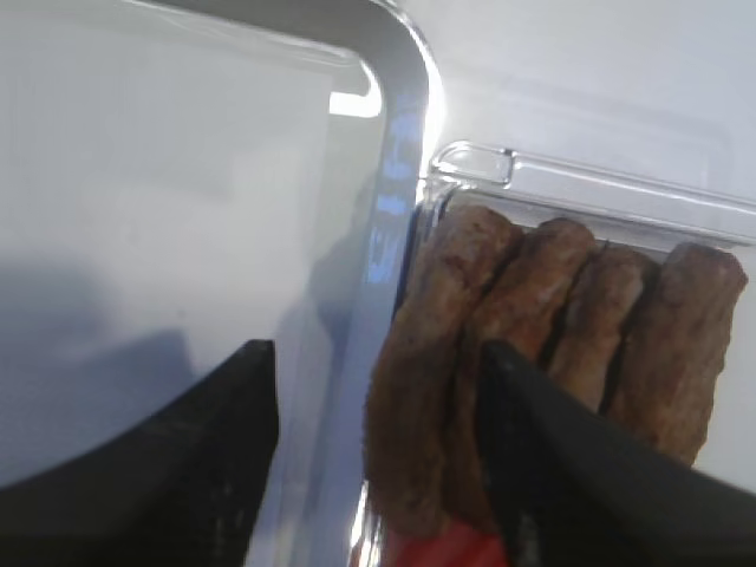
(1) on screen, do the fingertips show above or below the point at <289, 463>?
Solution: The fingertips appear above the point at <289, 463> in the frame.
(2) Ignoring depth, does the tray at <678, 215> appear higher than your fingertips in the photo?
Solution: Yes.
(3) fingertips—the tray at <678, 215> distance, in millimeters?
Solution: It's 147 mm.
